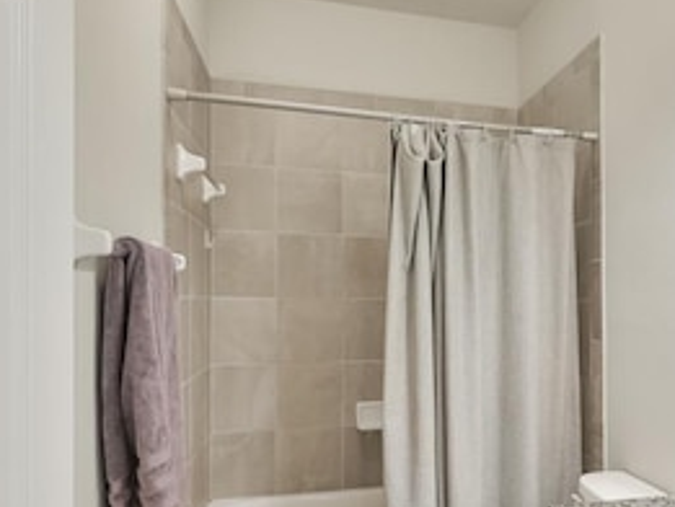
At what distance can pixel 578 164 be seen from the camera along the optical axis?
228 cm

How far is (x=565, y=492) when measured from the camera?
6.90ft

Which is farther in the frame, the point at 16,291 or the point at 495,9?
the point at 495,9

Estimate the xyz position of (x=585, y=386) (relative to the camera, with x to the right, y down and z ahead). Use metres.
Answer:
(0.87, 0.47, 2.17)

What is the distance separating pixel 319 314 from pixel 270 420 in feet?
1.55

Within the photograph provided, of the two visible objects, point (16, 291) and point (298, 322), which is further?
point (298, 322)

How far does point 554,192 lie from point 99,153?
4.47 ft

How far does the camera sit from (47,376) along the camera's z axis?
80 centimetres

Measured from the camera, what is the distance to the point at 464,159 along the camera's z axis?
7.12 feet

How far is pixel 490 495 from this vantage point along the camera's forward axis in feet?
6.94

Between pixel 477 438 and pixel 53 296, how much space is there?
1.59 meters

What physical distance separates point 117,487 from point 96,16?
953mm

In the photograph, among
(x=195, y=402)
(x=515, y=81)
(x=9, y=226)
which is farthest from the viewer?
(x=515, y=81)

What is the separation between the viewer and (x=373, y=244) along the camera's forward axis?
300cm

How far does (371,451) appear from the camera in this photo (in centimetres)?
298

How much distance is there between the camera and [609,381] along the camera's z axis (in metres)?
2.01

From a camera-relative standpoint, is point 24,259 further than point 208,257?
No

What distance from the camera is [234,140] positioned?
2.93 meters

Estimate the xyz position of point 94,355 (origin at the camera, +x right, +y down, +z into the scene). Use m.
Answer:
(-0.46, 0.21, 1.53)

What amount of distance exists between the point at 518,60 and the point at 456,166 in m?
1.14

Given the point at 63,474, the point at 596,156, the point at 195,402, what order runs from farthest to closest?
the point at 195,402, the point at 596,156, the point at 63,474

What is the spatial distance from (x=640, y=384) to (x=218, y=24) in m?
2.22

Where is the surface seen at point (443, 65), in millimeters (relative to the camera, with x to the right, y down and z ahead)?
(510, -870, 3010)
